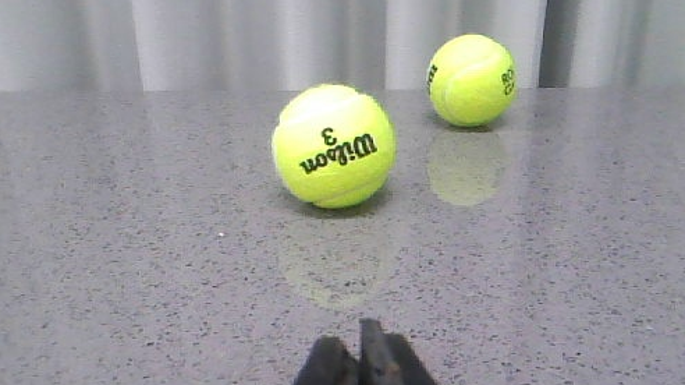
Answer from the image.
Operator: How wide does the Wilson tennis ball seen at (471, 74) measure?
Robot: 0.065 m
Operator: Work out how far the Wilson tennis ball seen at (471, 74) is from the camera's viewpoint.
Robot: 0.497 m
